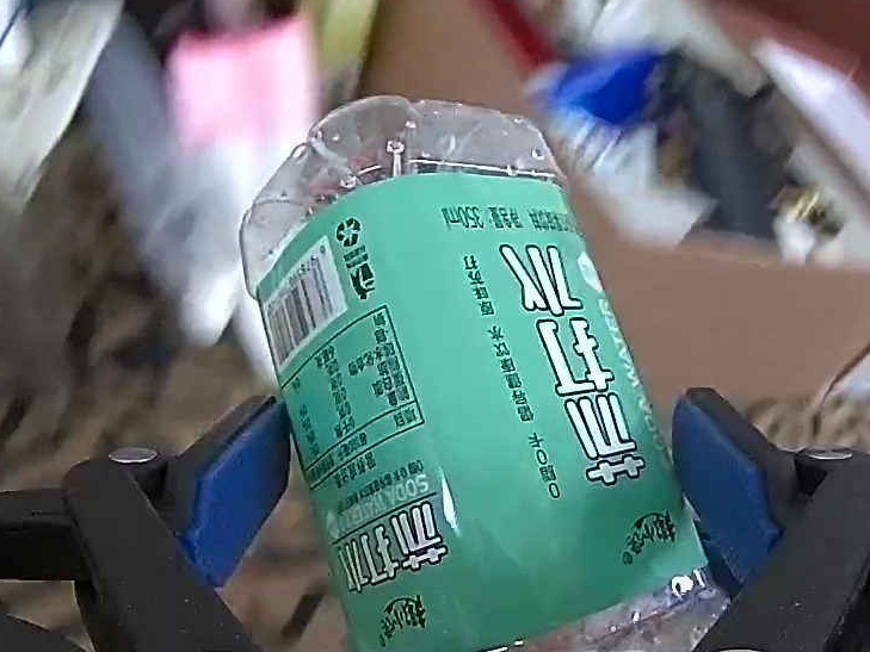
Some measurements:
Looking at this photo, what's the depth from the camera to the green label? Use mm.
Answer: 119 mm.
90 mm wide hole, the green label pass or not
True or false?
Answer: True.
